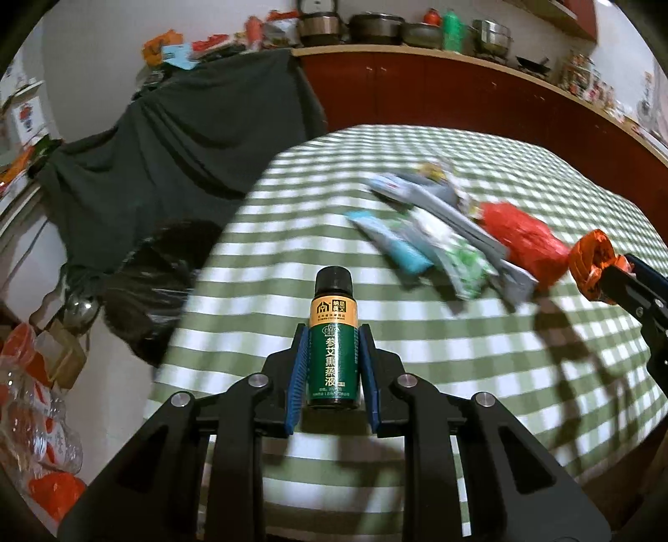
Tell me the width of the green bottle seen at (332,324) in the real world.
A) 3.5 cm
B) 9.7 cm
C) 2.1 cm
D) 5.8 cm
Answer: C)
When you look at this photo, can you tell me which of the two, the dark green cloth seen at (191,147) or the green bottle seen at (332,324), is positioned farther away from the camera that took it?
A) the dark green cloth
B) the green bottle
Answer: A)
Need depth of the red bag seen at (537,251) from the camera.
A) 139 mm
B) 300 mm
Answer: A)
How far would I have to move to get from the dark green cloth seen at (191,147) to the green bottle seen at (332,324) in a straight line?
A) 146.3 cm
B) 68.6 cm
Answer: A)
